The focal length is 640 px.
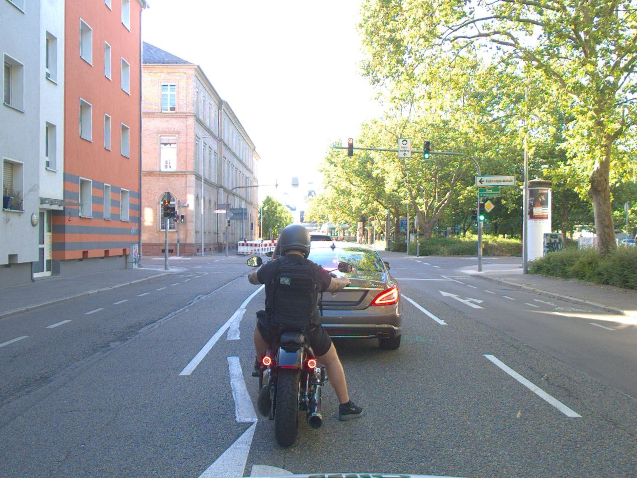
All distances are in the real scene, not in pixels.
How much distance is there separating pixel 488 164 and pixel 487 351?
42892 mm

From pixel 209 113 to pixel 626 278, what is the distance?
42627 mm

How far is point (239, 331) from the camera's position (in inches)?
419

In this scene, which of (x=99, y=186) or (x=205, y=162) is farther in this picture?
(x=205, y=162)

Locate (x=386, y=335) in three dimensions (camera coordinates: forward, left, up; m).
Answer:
(8.14, -0.86, -1.17)

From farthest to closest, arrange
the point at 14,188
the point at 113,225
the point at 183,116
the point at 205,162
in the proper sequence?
the point at 205,162, the point at 183,116, the point at 113,225, the point at 14,188

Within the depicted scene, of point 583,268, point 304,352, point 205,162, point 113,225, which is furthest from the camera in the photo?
point 205,162

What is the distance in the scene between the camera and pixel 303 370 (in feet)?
15.0

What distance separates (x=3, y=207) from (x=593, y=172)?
1801cm

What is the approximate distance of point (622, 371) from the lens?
7.64m

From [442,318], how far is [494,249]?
41.3 m

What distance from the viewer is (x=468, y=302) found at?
15626mm

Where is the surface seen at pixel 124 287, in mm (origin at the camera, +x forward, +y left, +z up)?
(20578, 6180, -1467)

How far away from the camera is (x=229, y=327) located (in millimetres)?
11053

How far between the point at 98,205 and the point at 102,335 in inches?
629

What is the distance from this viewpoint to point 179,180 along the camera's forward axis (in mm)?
48247

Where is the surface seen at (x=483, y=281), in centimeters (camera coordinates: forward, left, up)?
(2427, -622, -153)

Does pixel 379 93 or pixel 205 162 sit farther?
pixel 205 162

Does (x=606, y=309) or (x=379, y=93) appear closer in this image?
(x=606, y=309)

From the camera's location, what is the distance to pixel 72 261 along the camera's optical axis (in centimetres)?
2296

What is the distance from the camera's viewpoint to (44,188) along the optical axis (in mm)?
20257

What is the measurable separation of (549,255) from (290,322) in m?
21.6

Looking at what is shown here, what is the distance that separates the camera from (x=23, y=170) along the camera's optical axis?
18.8m
